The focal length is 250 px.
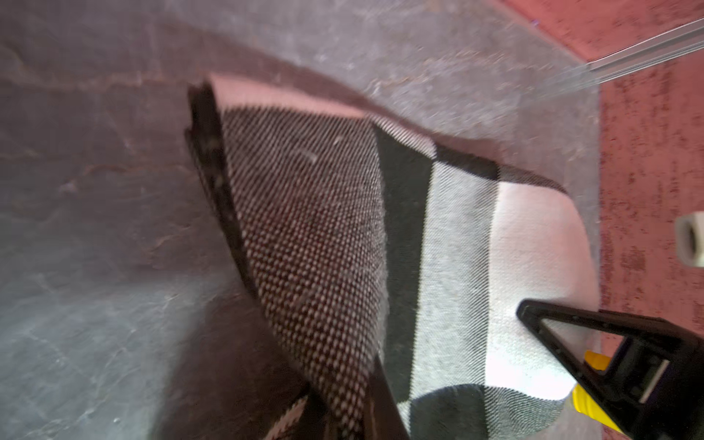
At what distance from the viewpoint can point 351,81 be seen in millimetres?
174

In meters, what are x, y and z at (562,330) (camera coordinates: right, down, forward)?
(0.164, 0.081, 0.190)

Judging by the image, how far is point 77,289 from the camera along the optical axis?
0.343 feet

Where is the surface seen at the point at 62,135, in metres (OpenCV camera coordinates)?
(-0.118, -0.032, 0.101)

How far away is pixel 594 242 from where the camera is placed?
432 mm

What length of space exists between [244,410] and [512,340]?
0.208 meters

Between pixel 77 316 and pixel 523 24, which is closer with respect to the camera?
pixel 77 316

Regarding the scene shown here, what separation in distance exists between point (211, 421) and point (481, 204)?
237 mm

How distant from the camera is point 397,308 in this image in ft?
0.559

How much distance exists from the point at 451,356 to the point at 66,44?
0.281 m

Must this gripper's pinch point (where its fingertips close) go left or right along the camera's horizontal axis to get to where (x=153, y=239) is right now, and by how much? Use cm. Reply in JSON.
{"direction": "left", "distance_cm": 9.4}

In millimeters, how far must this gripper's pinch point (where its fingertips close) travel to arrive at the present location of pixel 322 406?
31

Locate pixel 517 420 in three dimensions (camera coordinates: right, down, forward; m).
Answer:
(0.142, 0.161, 0.209)

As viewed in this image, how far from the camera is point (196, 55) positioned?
0.411ft

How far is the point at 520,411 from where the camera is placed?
0.208m

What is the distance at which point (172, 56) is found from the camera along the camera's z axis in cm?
12.0

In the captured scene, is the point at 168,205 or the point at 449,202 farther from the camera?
the point at 449,202

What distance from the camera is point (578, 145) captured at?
0.392 m

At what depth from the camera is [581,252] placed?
0.221 meters

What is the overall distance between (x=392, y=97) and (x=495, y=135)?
0.479ft

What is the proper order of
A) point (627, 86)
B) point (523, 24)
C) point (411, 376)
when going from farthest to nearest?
point (627, 86) → point (523, 24) → point (411, 376)

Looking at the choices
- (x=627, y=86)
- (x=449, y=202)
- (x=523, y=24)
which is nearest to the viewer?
(x=449, y=202)

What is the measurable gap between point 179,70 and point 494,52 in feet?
0.978

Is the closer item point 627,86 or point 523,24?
point 523,24

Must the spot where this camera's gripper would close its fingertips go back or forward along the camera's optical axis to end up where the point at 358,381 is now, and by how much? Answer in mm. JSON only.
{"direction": "back", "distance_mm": 26}

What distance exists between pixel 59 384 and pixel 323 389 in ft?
0.393

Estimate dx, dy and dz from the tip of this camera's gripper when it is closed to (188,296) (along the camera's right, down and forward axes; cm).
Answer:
(-8.2, -1.3, 3.0)
